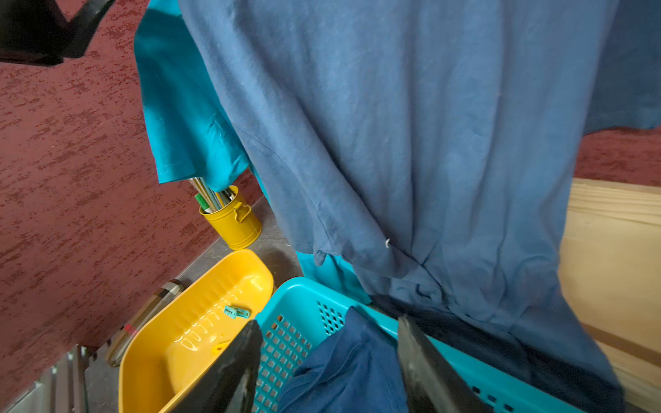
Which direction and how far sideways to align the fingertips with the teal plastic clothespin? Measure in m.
0.166 m to the left
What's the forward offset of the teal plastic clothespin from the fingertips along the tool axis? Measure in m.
0.220 m
